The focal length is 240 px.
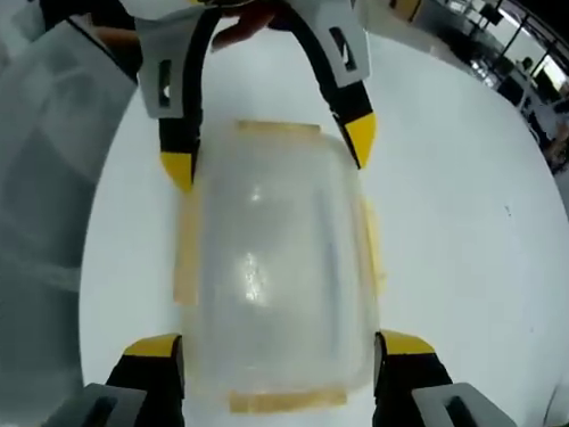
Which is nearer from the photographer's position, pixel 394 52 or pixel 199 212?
pixel 199 212

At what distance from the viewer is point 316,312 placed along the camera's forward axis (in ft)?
0.527

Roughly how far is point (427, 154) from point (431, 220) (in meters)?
0.105

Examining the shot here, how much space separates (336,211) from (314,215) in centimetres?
1.9

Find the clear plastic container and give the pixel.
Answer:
(273, 260)

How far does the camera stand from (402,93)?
34.3 cm

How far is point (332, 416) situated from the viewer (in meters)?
0.148

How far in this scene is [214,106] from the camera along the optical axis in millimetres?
263

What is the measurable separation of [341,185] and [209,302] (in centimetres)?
14.2

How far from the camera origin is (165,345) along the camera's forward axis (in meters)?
0.085

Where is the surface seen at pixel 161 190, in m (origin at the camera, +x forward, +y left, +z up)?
(0.210, 0.118, 0.023)

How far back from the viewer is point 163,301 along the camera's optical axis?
170mm

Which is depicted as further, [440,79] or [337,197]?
[440,79]

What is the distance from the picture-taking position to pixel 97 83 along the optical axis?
21.7 cm

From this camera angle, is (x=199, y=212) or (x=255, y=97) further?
(x=255, y=97)

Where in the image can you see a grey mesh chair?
(11, 237)

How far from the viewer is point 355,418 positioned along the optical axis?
0.484ft

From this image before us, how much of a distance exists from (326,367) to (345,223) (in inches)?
4.41

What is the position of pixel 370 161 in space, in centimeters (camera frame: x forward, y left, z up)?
(26.0, -9.9, 6.0)
